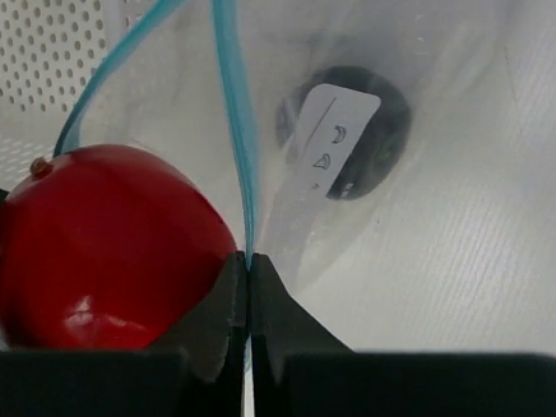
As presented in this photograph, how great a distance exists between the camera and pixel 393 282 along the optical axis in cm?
29.9

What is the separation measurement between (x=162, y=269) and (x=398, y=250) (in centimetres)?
18.9

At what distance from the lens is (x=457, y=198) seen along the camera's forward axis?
270mm

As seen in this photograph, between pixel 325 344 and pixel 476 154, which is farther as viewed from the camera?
pixel 476 154

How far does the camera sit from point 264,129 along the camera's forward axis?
0.299 meters

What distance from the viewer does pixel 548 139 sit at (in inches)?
9.62

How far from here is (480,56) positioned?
244mm

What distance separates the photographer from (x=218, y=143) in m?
0.315

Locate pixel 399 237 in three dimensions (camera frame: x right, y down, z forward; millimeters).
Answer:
(69, 17, 289)

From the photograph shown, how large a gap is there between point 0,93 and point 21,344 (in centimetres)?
30.4

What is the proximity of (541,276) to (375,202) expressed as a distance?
93mm

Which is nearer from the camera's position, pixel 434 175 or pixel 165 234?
pixel 165 234

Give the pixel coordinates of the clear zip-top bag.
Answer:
(401, 27)

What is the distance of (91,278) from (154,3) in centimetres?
18.1

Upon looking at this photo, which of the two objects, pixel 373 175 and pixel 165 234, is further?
pixel 373 175

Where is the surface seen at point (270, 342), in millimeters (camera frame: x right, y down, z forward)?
(-1, 22, 83)

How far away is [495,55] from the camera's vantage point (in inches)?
9.50

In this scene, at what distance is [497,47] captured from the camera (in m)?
0.240
